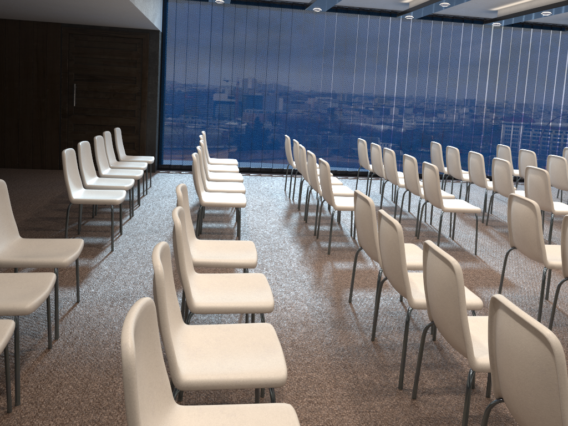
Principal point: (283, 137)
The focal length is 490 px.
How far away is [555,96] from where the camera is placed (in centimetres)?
963

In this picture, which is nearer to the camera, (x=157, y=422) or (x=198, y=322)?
(x=157, y=422)

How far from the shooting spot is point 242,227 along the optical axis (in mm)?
5478

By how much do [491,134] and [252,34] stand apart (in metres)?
5.15

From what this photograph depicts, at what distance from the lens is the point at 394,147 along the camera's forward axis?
30.5 ft

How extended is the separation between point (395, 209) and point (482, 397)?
358 cm

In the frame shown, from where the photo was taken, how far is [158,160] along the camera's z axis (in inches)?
347

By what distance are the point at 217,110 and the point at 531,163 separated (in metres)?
5.17

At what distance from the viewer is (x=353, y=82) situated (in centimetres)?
908

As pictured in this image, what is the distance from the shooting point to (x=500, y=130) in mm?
9580

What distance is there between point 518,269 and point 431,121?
5049 mm

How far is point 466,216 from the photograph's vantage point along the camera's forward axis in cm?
665

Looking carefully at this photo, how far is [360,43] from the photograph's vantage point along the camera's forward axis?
29.5 feet

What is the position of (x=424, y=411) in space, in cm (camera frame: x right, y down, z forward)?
(70, 137, 244)

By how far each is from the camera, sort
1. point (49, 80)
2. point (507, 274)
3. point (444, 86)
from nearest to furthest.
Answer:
1. point (507, 274)
2. point (49, 80)
3. point (444, 86)

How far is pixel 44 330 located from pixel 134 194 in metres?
3.85

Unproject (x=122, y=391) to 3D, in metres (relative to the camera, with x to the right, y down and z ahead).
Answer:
(-0.82, 1.28, 2.46)

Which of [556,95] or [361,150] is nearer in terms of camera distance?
[361,150]

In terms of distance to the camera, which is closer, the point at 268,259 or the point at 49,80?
the point at 268,259

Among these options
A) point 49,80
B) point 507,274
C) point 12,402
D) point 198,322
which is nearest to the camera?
point 12,402

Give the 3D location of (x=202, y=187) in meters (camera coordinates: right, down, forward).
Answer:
(-0.83, 0.51, 4.97)

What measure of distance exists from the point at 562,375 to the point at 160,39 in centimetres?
792

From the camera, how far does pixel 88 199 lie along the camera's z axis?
14.6ft
